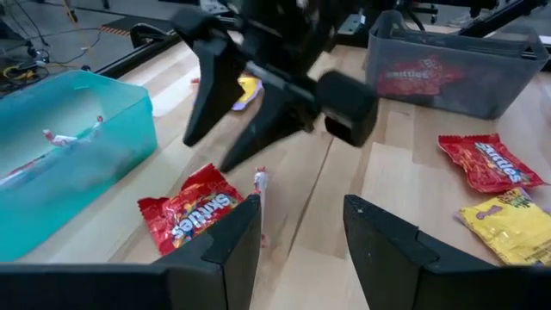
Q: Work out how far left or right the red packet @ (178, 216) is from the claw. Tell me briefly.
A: About 9.4 cm left, I think.
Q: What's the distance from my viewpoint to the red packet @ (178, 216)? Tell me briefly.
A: 23.4 cm.
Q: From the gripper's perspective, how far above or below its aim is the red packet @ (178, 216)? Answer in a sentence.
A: Move 7.1 cm down.
